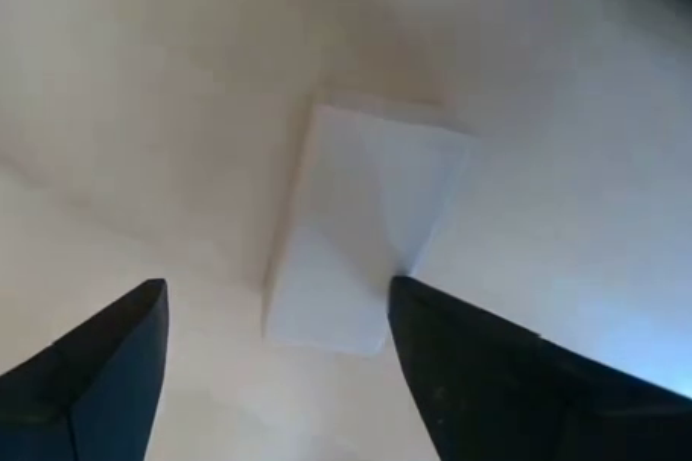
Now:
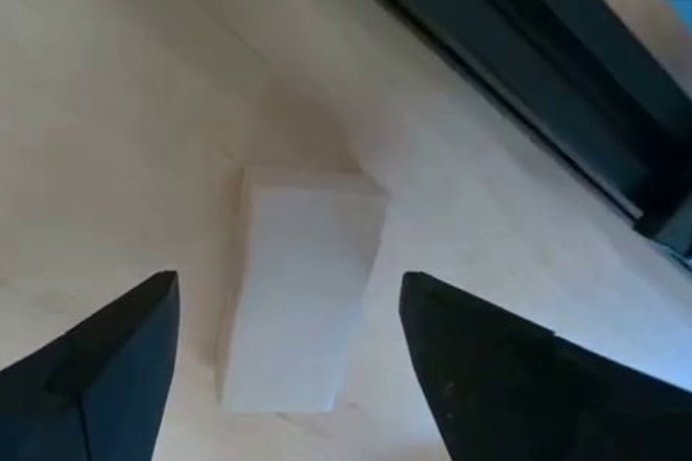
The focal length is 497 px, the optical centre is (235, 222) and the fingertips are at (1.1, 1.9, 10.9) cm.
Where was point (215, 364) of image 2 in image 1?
[263, 290]
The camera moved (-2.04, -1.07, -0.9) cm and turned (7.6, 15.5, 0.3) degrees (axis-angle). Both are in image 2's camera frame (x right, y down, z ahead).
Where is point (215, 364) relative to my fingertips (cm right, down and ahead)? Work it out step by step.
Match in image 1: (263, 290)
Lens distortion: small
Without the rotation = (263, 290) rotated by (-7.6, -15.5, -0.3) degrees = (126, 362)
Disparity in x = 126 - 215 = -89 px
Pixels from centre = 126 - 235 = -109 px
Depth = (focal length * move right - pixels from centre * move ahead) / disparity = (497 * (-2.04) - (-109) * (-0.9)) / (-89) = (-1013.88 - 98.1) / (-89) = -1111.98 / (-89) = 12.5 cm
Right of the camera = (x - centre x) * depth / focal length = (215 - 235) * 12.5 / 497 = -0.5 cm
Down from the camera = (y - centre y) * depth / focal length = (364 - 222) * 12.5 / 497 = 3.6 cm
Offset = (right, down, depth) - fingertips = (-0.5, 3.6, 12.5) - (1.1, 1.9, 10.9) = (-1.6, 1.7, 1.6) cm
Between the fingers? no
